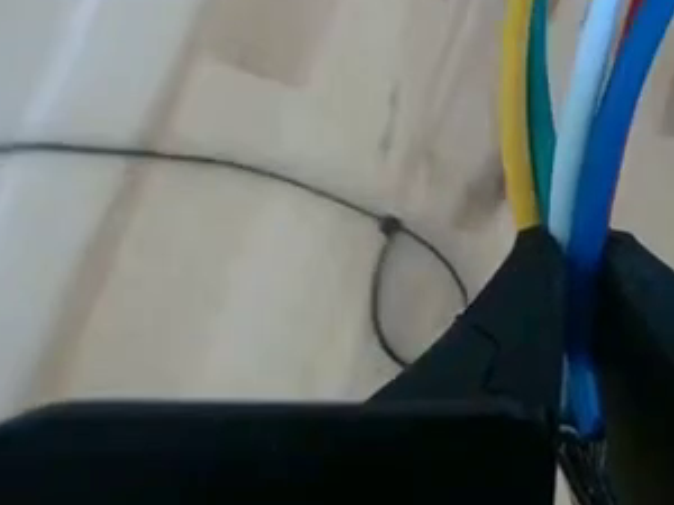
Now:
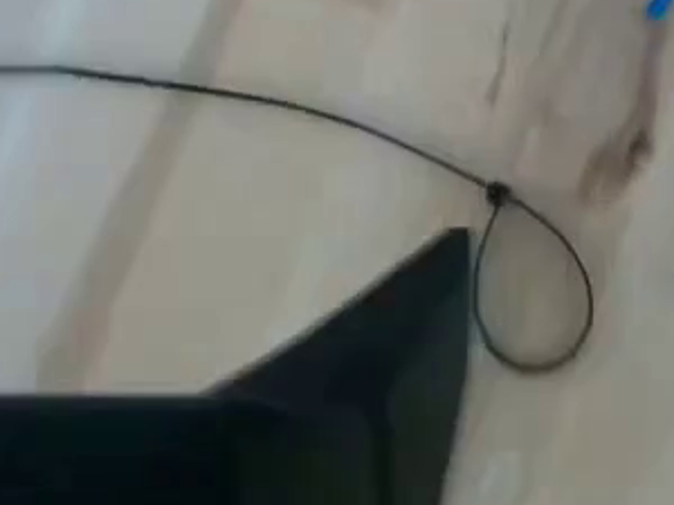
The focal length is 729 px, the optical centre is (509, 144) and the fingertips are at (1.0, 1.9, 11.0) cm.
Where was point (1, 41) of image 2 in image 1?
out of view
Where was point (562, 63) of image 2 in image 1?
[440, 117]
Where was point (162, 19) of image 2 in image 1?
[122, 99]
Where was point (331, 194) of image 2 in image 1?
[257, 231]
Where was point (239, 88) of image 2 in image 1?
[182, 151]
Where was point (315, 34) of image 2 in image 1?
[243, 105]
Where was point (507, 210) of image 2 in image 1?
[399, 239]
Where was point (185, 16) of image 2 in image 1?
[140, 96]
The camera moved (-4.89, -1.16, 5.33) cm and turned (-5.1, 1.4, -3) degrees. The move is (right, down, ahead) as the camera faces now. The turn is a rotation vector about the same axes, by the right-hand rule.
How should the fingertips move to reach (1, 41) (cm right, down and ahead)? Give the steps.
In image 1: out of view, so can't triangulate
Depth: about 21.7 cm
Right of the camera: about -15.3 cm
Down from the camera: about -3.1 cm
Offset = (right, down, depth) - fingertips = (-15.3, -3.1, 21.7) - (1.0, 1.9, 11.0) = (-16.3, -5.0, 10.7) cm
Between the fingers? no
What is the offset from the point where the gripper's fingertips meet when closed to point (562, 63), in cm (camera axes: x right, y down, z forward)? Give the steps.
In image 1: (440, 117)
Lens distortion: small
Corrected for the turn = (440, 117) rotated by (5.1, -1.4, 3) degrees = (425, 47)
Disparity in x = 425 - 562 = -137 px
Pixels from centre = 425 - 509 = -84 px
Depth = (focal length * move right - pixels from centre * move ahead) / disparity = (729 * (-4.89) - (-84) * 5.33) / (-137) = (-3564.81 - (-447.72)) / (-137) = -3117.09 / (-137) = 22.8 cm
Right of the camera = (x - centre x) * depth / focal length = (562 - 509) * 22.8 / 729 = 1.7 cm
Down from the camera = (y - centre y) * depth / focal length = (63 - 144) * 22.8 / 729 = -2.5 cm
Offset = (right, down, depth) - fingertips = (1.7, -2.5, 22.8) - (1.0, 1.9, 11.0) = (0.7, -4.4, 11.8) cm
Between the fingers? no
